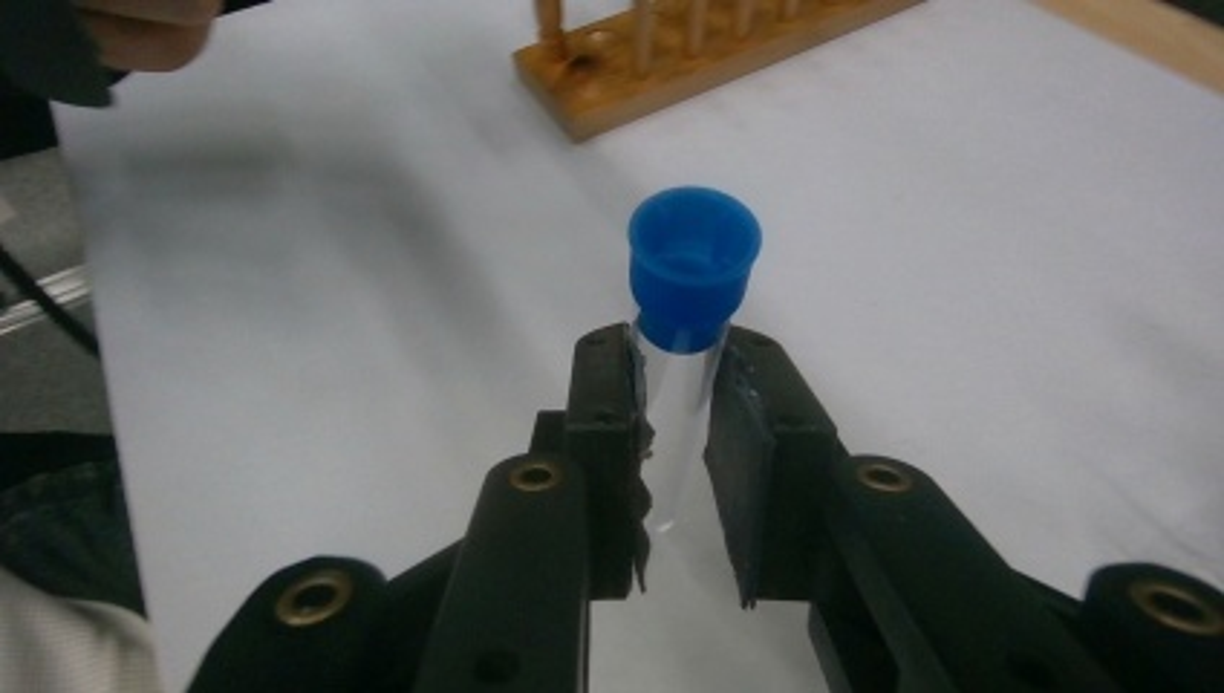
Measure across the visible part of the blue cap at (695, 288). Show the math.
Physical size: about 2.2 cm
Edges: (695, 189), (695, 350)
Size in pixels = 350 - 189 = 161 px
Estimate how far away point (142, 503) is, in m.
0.216
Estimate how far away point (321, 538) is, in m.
0.207
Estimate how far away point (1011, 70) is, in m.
0.323
